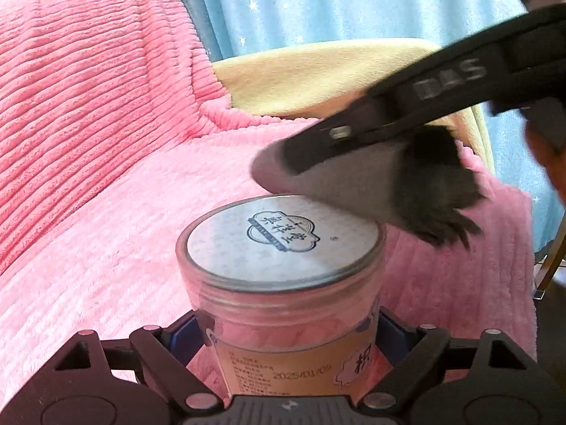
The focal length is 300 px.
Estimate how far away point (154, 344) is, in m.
0.086
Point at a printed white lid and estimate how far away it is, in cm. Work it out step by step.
Position in the image: (281, 243)
Endpoints: (179, 248), (384, 238)
Apparent size = √((384 − 179)² + (248 − 238)²) = 205 px
Real size ≈ 7.5 cm
Distance from the camera = focal length × real size / apparent size = 300 × 7.5 / 205 = 11.0 cm
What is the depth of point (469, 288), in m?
0.172
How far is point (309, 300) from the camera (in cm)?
8.8
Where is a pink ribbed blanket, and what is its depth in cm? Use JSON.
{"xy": [105, 133], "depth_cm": 37.6}
